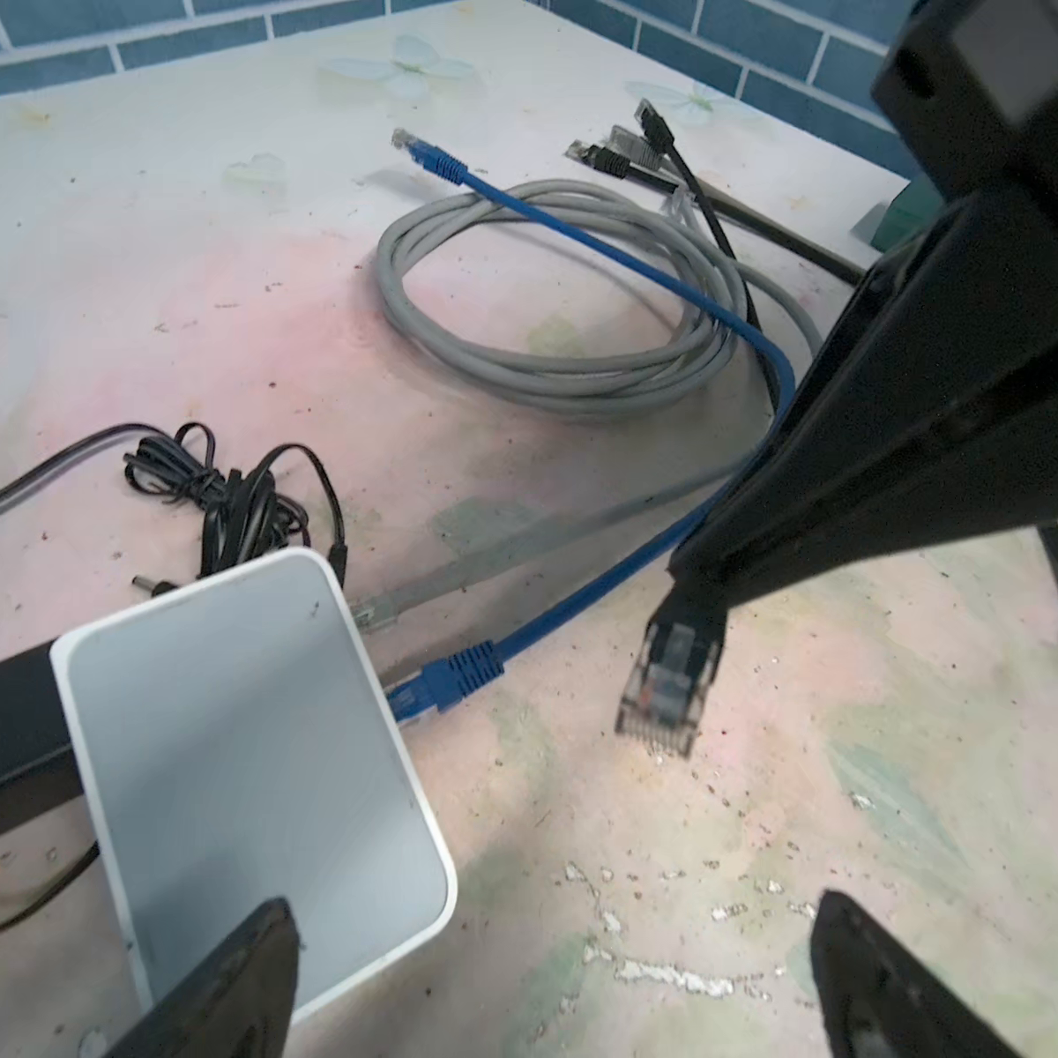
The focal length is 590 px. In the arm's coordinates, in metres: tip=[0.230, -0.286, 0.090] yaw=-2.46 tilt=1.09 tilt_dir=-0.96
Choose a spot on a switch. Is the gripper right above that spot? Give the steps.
Switch: pixel (249, 733)
Spot straight below the gripper: (502, 968)
Offset right in the picture ≈ -0.069 m
Offset up in the picture ≈ 0.045 m
Picture right, in the arm's axes = (cos(yaw), sin(yaw)) = (cos(-2.46), sin(-2.46)) = (-0.777, -0.630)
Picture up, in the arm's axes = (-sin(yaw), cos(yaw)) = (0.630, -0.777)
Move = offset right × picture right + offset up × picture up = -0.069 × (-0.777, -0.630) + 0.045 × (0.630, -0.777) = (0.082, 0.009) m
Target = tip + move = (0.230, -0.286) + (0.082, 0.009) = (0.312, -0.277) m
Distance to move = √(0.082² + 0.009²) = 0.082 m
Lined up (within 0.02 m)? 0.082 ≥ 0.02, so no
